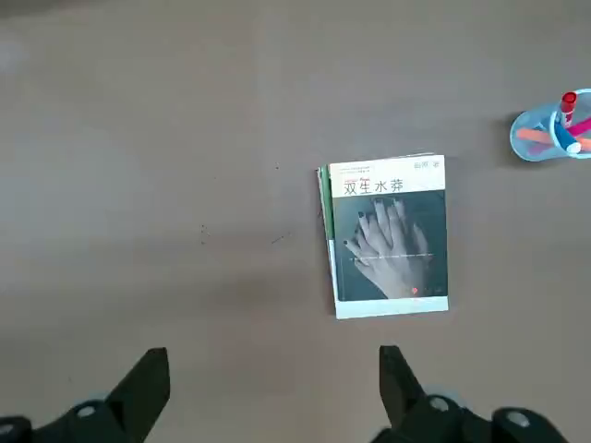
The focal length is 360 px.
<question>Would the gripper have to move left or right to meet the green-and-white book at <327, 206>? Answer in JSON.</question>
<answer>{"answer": "right"}</answer>
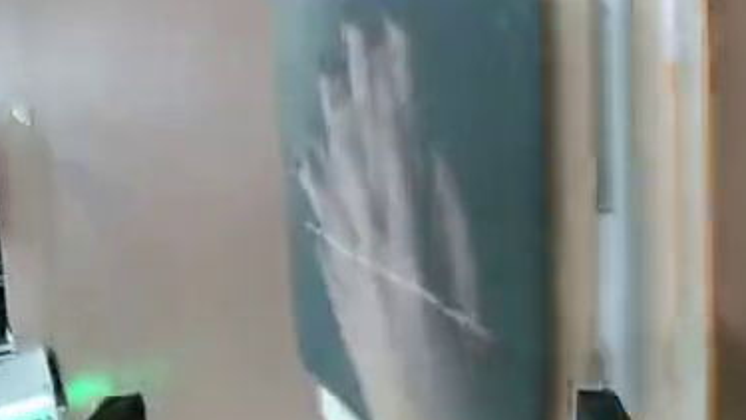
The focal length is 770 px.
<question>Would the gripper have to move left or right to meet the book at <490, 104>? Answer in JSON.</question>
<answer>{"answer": "right"}</answer>
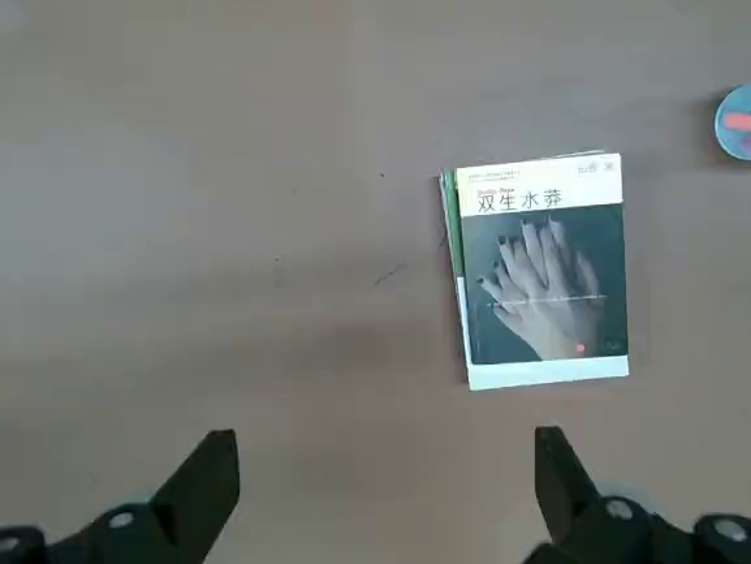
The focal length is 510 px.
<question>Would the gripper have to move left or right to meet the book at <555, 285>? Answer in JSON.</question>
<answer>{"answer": "right"}</answer>
